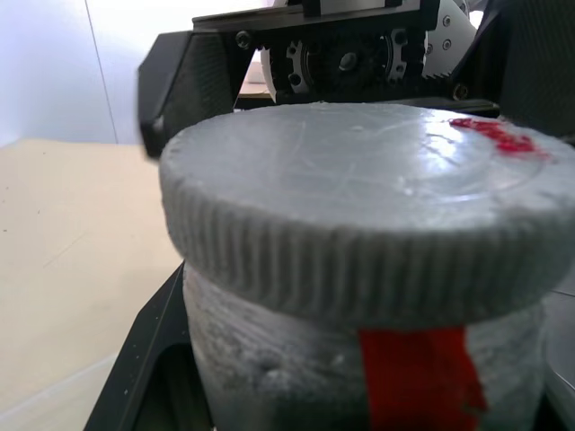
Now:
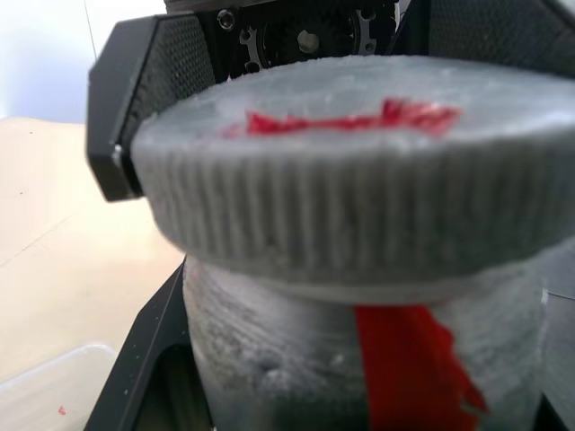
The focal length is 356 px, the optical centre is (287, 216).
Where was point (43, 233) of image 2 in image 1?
[60, 249]
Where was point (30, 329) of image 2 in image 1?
[51, 343]
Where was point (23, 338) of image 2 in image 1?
[45, 352]
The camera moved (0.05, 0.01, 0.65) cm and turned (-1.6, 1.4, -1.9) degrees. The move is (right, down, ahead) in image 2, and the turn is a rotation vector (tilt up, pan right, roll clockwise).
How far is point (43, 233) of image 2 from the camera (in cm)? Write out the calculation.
Same point in image 1: (60, 249)
Lens distortion: small
Corrected for the turn = (60, 249) rotated by (1.6, -1.4, 1.9) degrees = (47, 232)
Shift in x = 47 - 43 = 4 px, too small to triangulate
Depth by eye ~ 38.1 cm
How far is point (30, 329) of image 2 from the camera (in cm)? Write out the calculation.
Same point in image 1: (51, 343)
Lens distortion: too large to triangulate
Depth by eye ~ 26.1 cm
